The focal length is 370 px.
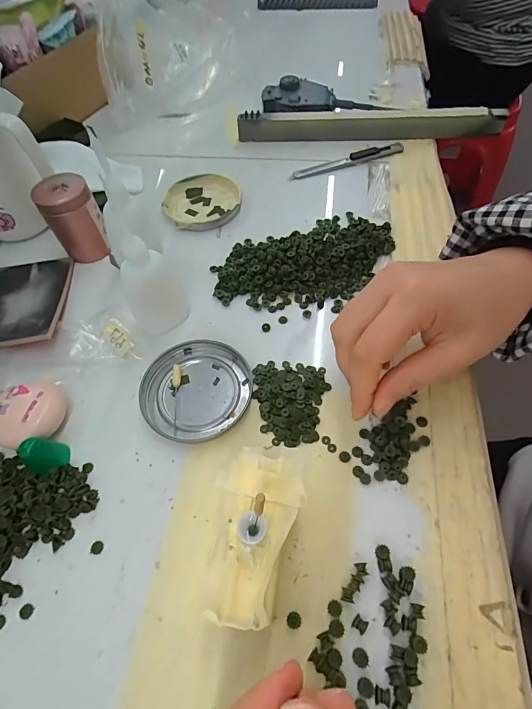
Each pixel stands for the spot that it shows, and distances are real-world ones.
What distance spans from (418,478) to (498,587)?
6.6 centimetres

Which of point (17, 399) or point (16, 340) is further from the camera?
point (16, 340)

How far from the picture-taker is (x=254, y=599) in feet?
0.584

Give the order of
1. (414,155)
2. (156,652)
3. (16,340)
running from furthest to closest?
(414,155) > (16,340) > (156,652)

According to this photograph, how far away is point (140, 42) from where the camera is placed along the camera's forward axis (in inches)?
18.30

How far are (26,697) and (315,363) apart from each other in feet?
0.818

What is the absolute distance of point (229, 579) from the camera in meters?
0.184

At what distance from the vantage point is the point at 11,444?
24.3 centimetres

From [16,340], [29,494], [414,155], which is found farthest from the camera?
[414,155]

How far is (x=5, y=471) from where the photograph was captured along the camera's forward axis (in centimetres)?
24.5

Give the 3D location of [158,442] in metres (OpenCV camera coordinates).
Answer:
(-0.073, 0.061, 0.257)

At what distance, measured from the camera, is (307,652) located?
19.0 cm

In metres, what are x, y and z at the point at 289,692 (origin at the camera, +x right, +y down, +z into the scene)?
(0.008, 0.112, 0.124)

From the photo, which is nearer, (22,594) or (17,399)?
(22,594)

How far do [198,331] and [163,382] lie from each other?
5.2 centimetres

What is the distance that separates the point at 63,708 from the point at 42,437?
144mm

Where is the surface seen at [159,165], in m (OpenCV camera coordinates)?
(-0.122, -0.217, 0.430)

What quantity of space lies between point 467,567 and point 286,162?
0.410m

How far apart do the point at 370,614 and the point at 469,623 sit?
0.051m

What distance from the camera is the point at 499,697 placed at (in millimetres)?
181

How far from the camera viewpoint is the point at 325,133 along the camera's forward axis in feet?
1.441

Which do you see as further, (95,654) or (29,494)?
(29,494)

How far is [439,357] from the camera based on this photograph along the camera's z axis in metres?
0.211
